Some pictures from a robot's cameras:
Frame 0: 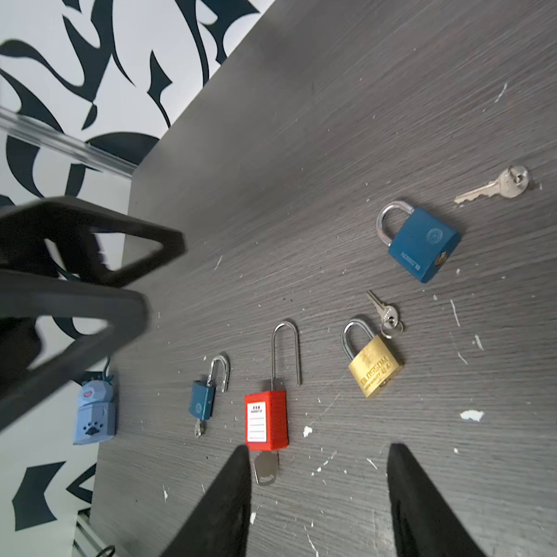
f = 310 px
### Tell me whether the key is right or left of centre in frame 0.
right

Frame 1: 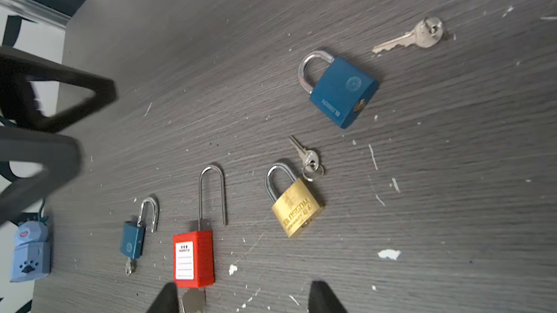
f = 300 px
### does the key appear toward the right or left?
right

